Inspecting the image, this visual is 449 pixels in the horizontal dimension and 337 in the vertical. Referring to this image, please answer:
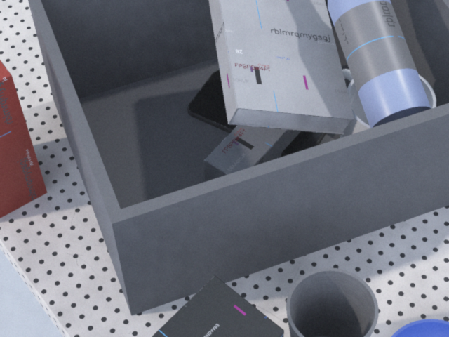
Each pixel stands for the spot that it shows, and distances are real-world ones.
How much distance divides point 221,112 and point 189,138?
48 millimetres

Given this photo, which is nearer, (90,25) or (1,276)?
(90,25)

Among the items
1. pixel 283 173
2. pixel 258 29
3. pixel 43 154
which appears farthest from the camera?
pixel 43 154

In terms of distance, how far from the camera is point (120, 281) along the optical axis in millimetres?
938

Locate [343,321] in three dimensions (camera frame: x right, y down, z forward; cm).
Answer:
(11.2, 14.4, 88.5)

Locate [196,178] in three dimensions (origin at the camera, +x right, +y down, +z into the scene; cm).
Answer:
(-3.1, 1.1, 102.7)

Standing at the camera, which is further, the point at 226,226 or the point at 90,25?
the point at 90,25

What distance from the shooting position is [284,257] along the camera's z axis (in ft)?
3.143

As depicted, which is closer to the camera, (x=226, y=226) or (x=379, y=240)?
(x=226, y=226)

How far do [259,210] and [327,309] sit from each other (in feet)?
0.372

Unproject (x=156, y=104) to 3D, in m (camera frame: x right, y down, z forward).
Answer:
(-0.079, -0.074, 1.090)

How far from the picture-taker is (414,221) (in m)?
0.993

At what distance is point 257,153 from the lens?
0.997 metres

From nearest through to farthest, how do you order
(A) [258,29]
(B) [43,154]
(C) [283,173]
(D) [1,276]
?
(C) [283,173] < (A) [258,29] < (B) [43,154] < (D) [1,276]

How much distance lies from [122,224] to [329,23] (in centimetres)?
34.5

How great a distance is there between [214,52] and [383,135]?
0.333 metres

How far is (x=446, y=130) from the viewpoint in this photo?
882mm

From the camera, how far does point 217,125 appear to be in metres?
1.061

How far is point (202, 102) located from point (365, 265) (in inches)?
10.63

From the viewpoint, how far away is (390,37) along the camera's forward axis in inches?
35.19

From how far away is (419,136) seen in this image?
87.1 cm

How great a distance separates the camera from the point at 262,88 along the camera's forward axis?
3.004 feet

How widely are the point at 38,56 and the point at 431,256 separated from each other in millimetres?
523
